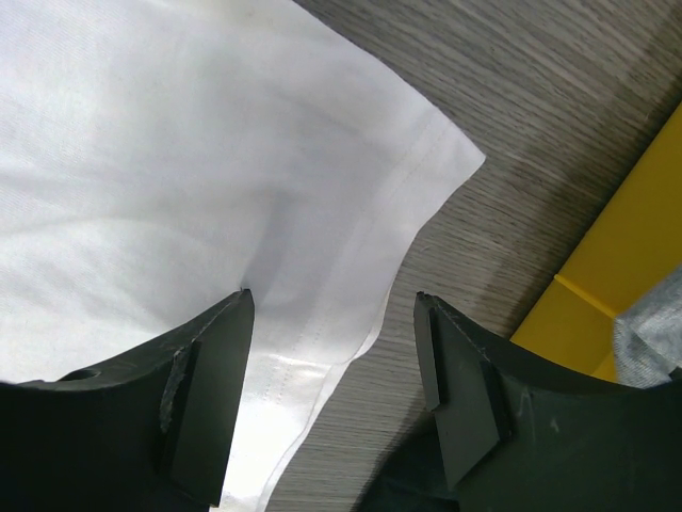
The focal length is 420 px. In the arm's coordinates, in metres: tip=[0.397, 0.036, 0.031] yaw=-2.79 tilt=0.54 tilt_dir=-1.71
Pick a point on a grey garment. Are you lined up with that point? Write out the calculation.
Grey garment: pixel (647, 331)
Spot straight below the gripper: (325, 288)
Gap right in the image ~ 0.079 m
Gap up in the image ~ 0.009 m (measured parallel to the ground, though from here the point appears below the landing spot)
Image right, in the arm's axes = (cos(yaw), sin(yaw)) = (cos(-2.79), sin(-2.79)) = (-0.939, -0.344)
Image up, in the arm's axes = (-sin(yaw), cos(yaw)) = (0.344, -0.939)
Move = gap right * image right + gap up * image up = 0.079 * (-0.939, -0.344) + 0.009 * (0.344, -0.939) = (-0.071, -0.036) m
New position = tip + move = (0.397, 0.036) + (-0.071, -0.036) = (0.326, 0.000) m
Distance to move = sqrt((-0.071)**2 + (-0.036)**2) = 0.080 m
Lined up (within 0.02 m)? 0.080 >= 0.02, so no
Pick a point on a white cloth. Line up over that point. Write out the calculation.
White cloth: pixel (199, 149)
Spot straight below the gripper: (325, 288)
Gap right in the image ~ -0.040 m
Gap up in the image ~ 0.054 m
Image right, in the arm's axes = (cos(yaw), sin(yaw)) = (cos(-2.79), sin(-2.79)) = (-0.939, -0.344)
Image up, in the arm's axes = (-sin(yaw), cos(yaw)) = (0.344, -0.939)
Move = gap right * image right + gap up * image up = -0.040 * (-0.939, -0.344) + 0.054 * (0.344, -0.939) = (0.056, -0.037) m
New position = tip + move = (0.397, 0.036) + (0.056, -0.037) = (0.453, -0.001) m
Distance to move = sqrt(0.056**2 + (-0.037)**2) = 0.067 m
Lined up already (within 0.02 m)? 0.067 >= 0.02, so no
